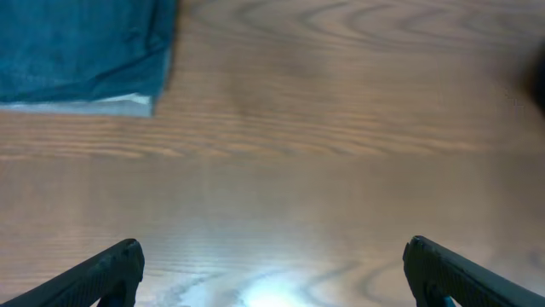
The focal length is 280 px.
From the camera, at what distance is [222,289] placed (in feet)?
1.390

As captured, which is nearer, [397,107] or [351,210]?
[351,210]

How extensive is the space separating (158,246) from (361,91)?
16.77 inches

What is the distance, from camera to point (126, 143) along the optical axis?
0.431 m

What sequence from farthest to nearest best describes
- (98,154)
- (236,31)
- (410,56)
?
1. (410,56)
2. (236,31)
3. (98,154)

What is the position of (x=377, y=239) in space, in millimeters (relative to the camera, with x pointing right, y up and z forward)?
(175, -145, 469)

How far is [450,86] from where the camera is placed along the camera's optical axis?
1.733ft

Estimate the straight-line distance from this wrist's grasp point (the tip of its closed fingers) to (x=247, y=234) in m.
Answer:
0.360

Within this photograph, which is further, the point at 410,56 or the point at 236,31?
the point at 410,56

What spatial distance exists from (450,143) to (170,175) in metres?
0.500

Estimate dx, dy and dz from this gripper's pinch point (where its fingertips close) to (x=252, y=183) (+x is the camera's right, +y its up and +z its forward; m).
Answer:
(-0.035, -0.015, 0.356)

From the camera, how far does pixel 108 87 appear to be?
1.275ft

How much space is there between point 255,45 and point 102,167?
1.040 ft

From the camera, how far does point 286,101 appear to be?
1.564 feet

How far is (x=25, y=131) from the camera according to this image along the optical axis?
16.26 inches

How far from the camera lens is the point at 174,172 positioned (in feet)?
1.431

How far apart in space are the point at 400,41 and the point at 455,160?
0.809 feet

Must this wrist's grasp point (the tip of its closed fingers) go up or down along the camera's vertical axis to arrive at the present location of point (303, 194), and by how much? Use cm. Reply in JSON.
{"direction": "down", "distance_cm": 3.3}

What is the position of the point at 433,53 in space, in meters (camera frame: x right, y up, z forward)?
(0.307, 0.195, 0.531)

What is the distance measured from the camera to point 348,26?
0.512 meters

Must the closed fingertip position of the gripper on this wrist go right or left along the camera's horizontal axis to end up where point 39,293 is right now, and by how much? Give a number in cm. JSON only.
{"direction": "left", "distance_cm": 5.0}

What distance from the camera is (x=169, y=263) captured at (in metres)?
0.418

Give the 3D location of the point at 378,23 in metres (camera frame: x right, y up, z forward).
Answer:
(0.197, 0.248, 0.522)

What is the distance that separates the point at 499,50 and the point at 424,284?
675mm

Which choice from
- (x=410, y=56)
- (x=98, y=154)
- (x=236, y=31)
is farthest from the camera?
(x=410, y=56)

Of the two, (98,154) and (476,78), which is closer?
(98,154)

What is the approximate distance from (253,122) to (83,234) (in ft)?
1.011
